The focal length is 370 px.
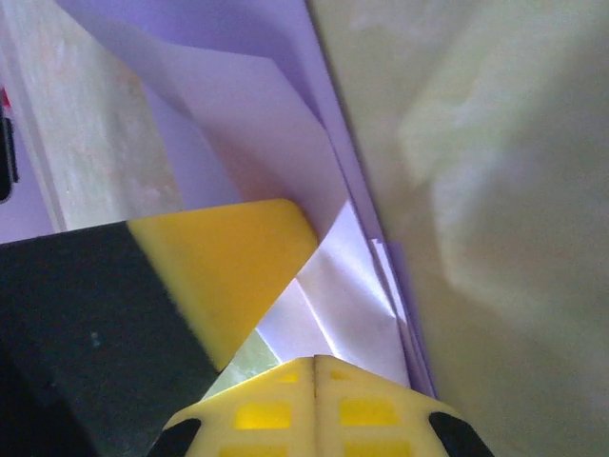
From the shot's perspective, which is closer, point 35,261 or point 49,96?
point 35,261

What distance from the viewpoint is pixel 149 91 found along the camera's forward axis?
14.6cm

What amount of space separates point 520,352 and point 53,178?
17.01 inches

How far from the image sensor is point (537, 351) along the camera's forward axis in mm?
64

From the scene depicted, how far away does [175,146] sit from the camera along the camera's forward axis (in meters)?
0.14

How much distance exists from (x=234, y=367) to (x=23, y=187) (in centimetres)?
50.3

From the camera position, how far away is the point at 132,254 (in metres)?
0.07

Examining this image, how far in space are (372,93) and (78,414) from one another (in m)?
0.09

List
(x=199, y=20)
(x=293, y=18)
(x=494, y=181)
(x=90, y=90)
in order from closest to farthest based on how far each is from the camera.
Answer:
1. (x=494, y=181)
2. (x=293, y=18)
3. (x=199, y=20)
4. (x=90, y=90)

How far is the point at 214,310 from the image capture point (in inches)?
2.91

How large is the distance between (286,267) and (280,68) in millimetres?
47

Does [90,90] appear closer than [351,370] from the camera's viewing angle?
No

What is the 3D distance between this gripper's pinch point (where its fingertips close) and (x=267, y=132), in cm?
6.2

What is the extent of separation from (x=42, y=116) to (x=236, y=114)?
0.31 m

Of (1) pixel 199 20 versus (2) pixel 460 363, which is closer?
(2) pixel 460 363

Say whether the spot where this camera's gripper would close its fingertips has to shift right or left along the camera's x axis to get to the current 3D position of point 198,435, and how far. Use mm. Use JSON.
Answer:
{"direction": "left", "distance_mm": 19}

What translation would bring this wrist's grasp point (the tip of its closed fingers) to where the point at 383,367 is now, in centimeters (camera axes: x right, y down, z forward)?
(1.8, -0.1, 0.1)

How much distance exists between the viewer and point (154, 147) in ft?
0.52

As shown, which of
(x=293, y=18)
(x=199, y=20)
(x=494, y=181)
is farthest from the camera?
(x=199, y=20)

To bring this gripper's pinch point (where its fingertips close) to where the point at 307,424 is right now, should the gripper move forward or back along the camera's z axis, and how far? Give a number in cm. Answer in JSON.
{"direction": "back", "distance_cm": 3.1}

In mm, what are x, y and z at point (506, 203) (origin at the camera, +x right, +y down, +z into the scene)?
(33, -4, 61)

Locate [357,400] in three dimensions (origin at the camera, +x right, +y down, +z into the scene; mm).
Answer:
(10, 33, 71)

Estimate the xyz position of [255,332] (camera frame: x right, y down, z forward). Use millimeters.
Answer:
(-20, 40, 142)

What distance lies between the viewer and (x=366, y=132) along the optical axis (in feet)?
0.25

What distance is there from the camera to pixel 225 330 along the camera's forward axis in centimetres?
7.4

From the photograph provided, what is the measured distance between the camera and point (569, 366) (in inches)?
2.40
